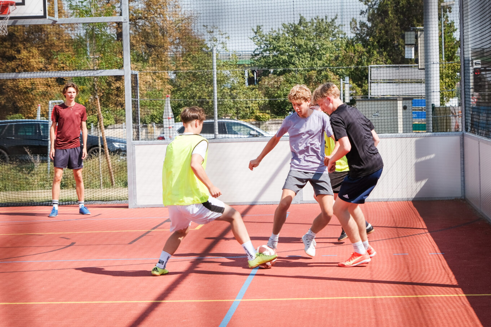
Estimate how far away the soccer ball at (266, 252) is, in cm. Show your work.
Opposite edges: (266, 244), (266, 268)
Physical size ≈ 23.2 cm
Apparent size = 268 - 244 = 24 px
Focal length ≈ 1020 px
Distance = focal length * physical size / apparent size = 1020 * 23.2 / 24 = 986.0 cm
